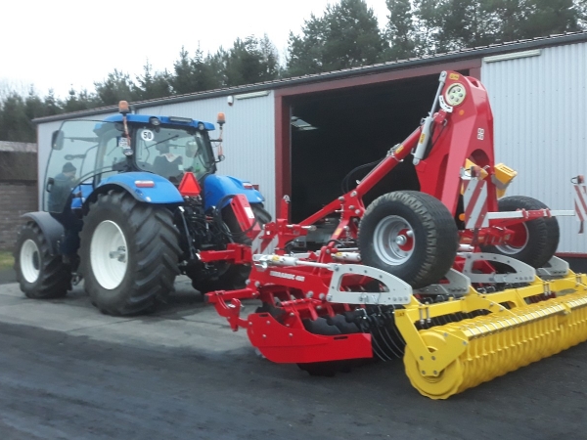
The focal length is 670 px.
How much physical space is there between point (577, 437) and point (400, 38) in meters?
30.4

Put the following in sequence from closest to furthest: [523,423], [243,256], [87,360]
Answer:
[523,423], [87,360], [243,256]

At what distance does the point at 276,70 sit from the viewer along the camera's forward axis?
1308 inches

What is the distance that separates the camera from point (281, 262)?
540 cm

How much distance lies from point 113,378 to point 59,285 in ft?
14.1

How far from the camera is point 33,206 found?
18.3 metres

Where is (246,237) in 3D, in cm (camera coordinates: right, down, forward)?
(-53, 19, 749)

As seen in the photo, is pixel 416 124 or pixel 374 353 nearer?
pixel 374 353

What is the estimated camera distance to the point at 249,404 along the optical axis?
4396mm

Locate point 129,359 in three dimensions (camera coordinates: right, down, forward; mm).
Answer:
(-1367, 1165, 5667)

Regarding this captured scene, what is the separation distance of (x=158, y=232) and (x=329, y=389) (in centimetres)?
312

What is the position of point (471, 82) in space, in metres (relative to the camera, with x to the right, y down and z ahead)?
(1.47, -1.14, 5.49)

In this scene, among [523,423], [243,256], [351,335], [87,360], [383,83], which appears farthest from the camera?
[383,83]

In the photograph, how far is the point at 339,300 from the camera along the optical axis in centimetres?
478

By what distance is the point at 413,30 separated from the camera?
32.0 meters

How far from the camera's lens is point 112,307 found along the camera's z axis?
751 centimetres

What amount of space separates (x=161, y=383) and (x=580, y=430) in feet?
9.34

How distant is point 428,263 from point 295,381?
131cm

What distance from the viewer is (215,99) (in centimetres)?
1506

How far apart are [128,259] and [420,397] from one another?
154 inches

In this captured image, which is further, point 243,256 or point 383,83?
point 383,83

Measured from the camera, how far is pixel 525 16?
26830mm
